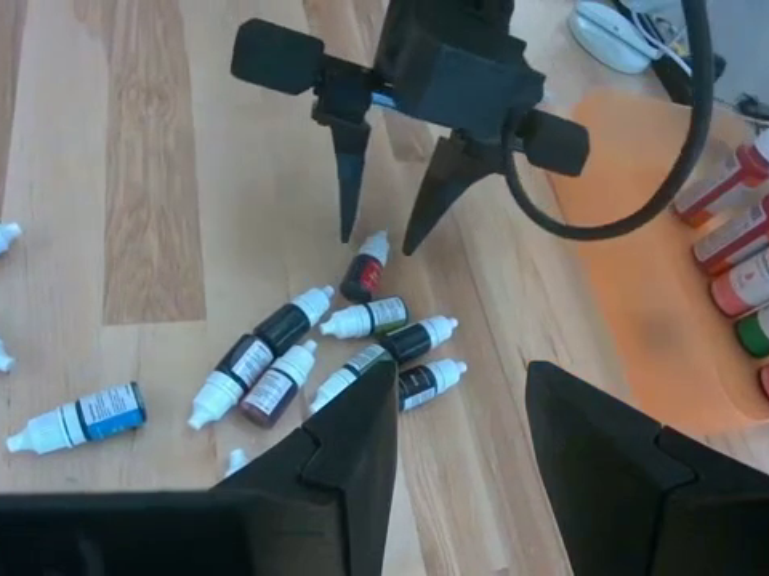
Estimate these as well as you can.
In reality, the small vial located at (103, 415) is 1.7 centimetres wide.
